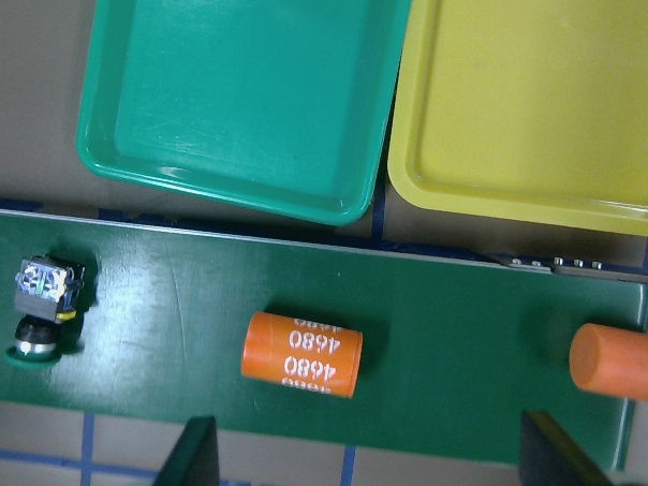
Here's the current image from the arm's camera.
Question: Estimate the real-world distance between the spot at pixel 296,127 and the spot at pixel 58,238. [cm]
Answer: 20.8 centimeters

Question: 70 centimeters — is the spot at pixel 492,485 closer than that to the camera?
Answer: yes

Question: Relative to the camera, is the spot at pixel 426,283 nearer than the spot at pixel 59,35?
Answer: yes

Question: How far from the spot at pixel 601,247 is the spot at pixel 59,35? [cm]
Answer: 50.3 centimeters

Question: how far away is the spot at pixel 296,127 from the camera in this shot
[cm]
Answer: 42.6 centimeters

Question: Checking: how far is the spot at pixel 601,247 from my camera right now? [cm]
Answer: 42.8 centimeters

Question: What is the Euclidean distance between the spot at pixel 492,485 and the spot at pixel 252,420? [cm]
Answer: 23.6 centimeters

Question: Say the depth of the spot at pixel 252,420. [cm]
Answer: 38.7 centimeters

